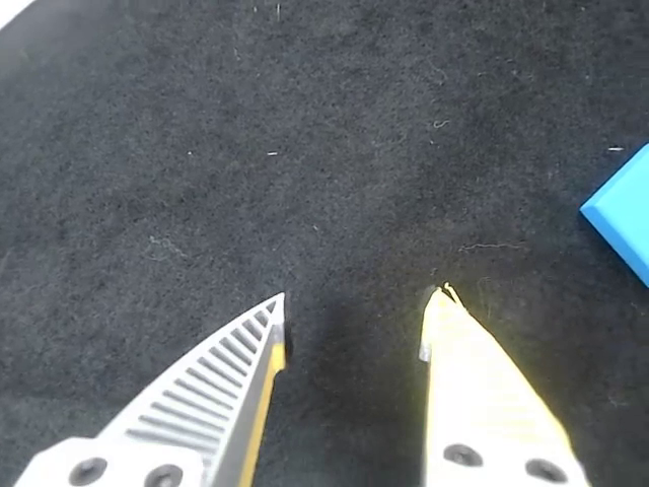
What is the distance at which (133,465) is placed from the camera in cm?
7.3

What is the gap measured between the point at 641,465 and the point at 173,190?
0.171 m

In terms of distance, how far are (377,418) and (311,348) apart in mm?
29

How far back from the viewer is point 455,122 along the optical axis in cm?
15.4

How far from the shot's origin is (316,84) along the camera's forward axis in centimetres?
15.6

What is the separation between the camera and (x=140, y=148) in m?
0.152

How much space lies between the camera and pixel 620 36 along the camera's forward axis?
6.29 inches

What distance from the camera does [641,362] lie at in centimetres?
14.6

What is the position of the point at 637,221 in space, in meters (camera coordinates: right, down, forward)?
(0.099, -0.005, 0.141)

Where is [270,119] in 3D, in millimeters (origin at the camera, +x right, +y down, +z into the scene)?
(-14, -40, 154)

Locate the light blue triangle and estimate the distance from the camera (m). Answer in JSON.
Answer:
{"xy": [625, 209], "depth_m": 0.142}

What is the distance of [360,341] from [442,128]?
75 mm

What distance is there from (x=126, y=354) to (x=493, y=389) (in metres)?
0.107

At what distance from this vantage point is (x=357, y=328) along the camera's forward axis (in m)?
0.145

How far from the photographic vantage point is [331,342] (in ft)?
0.474
